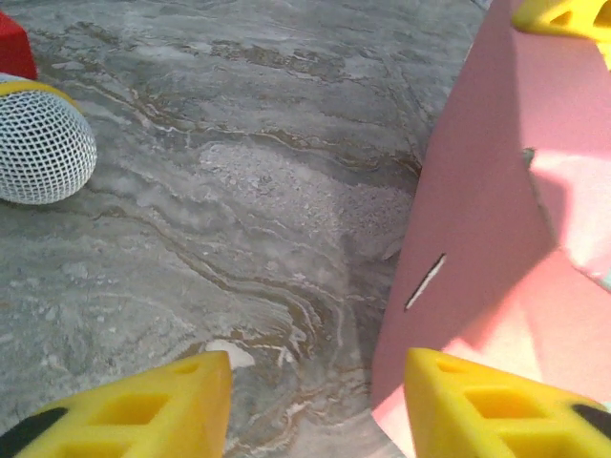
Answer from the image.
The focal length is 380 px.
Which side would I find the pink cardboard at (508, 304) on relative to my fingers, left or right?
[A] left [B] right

[B] right

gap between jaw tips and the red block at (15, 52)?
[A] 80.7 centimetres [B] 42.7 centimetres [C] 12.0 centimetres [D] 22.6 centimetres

[D] 22.6 centimetres

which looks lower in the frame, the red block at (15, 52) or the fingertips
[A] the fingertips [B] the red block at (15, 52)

[A] the fingertips

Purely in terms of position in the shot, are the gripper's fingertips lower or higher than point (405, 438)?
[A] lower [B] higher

[B] higher

